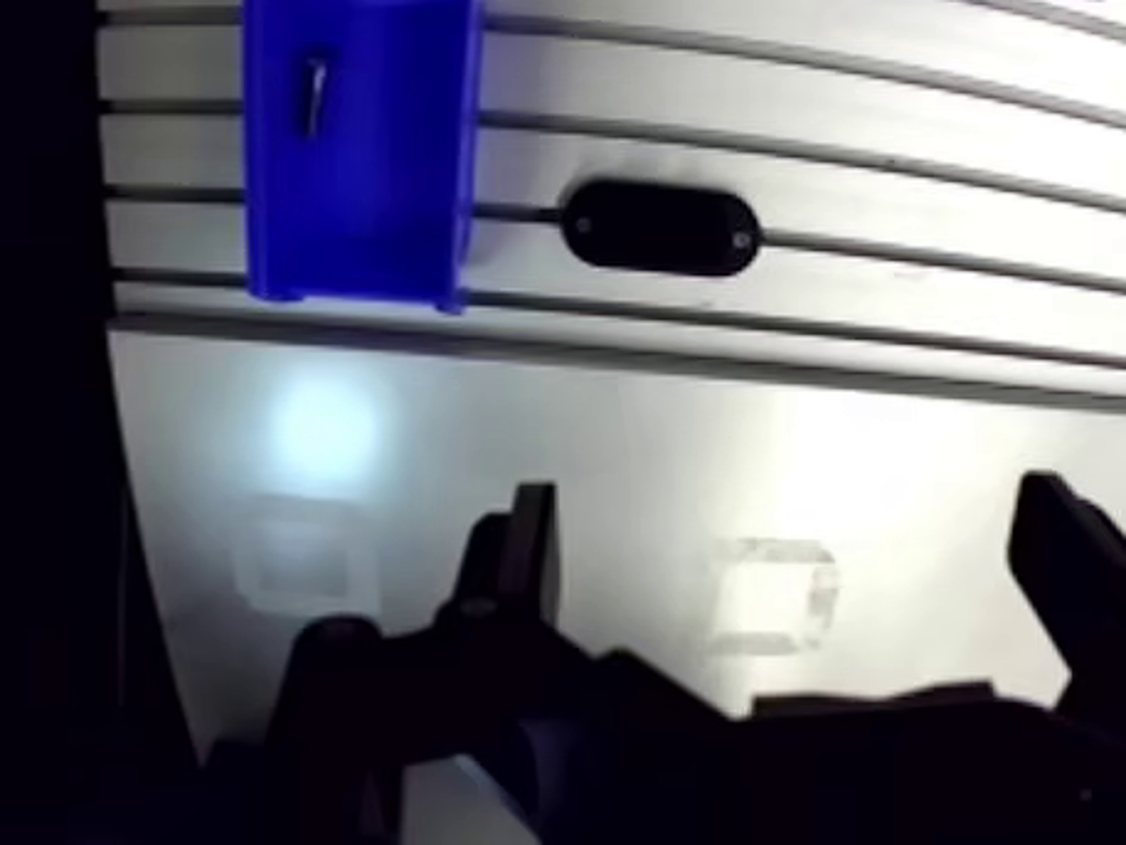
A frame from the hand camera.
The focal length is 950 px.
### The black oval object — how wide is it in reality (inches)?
1.7in

